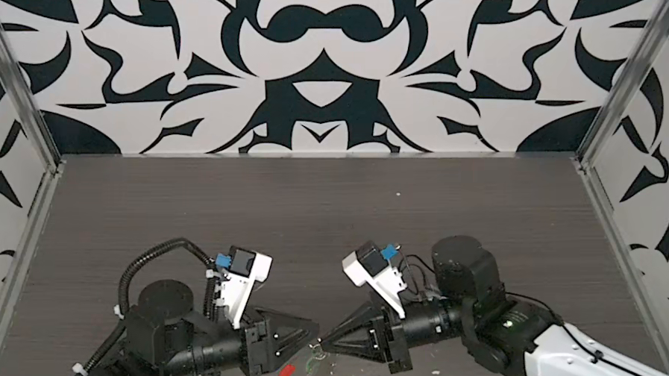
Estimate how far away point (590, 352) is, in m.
0.548
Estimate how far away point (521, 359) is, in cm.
58.3
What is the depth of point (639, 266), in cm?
110.9
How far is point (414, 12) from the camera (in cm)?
102.0
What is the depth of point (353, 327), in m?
0.680
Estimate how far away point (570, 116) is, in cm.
119.4
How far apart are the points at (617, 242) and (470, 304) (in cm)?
70.0
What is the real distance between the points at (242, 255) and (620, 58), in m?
0.892
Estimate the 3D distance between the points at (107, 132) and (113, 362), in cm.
72.9
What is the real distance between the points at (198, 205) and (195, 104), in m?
0.209
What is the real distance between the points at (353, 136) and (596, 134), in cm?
51.4
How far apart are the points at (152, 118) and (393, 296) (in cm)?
73.1
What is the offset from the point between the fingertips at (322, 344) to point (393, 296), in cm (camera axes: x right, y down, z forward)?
8.4, -6.3, -2.3
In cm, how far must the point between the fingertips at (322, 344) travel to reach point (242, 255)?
15.6
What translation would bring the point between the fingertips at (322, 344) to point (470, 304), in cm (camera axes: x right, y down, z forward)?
15.9, -6.3, -8.1
